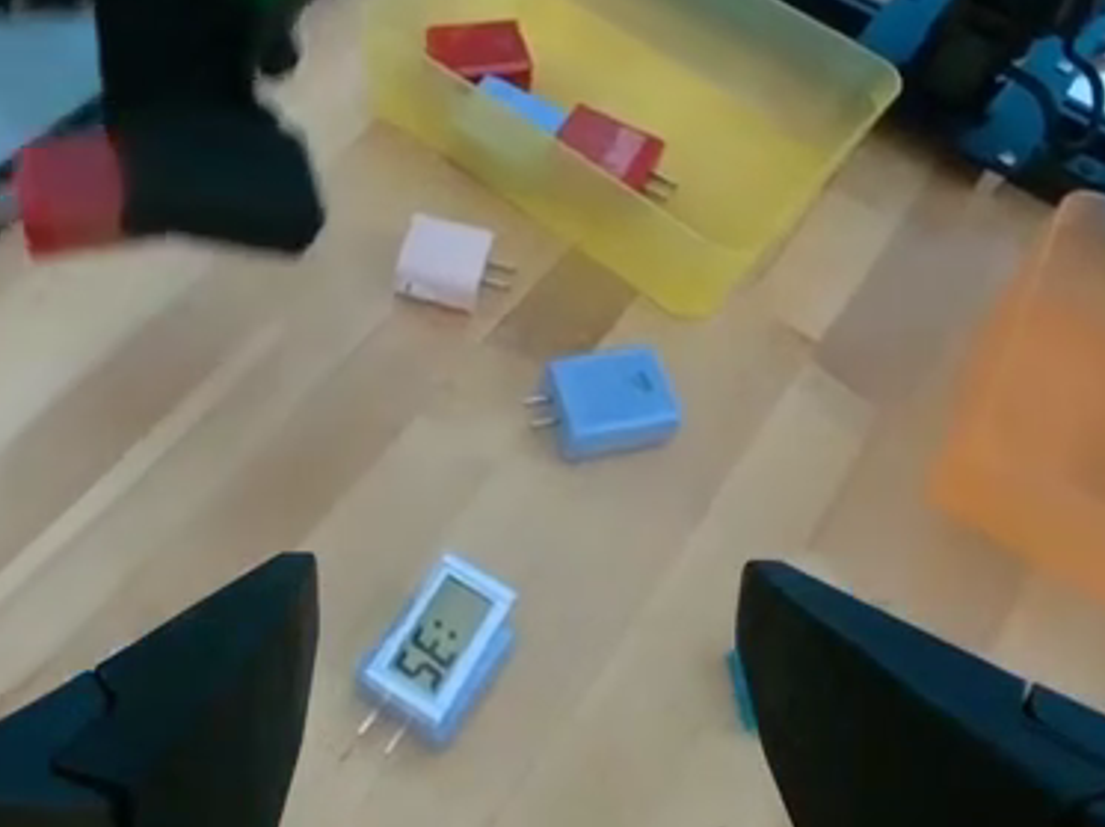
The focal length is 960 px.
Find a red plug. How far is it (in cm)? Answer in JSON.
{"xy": [620, 149], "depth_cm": 53.4}
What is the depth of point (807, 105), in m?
0.58
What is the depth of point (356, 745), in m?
0.40
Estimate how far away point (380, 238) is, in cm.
52.7
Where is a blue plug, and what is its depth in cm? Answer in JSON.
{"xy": [608, 395], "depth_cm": 45.8}
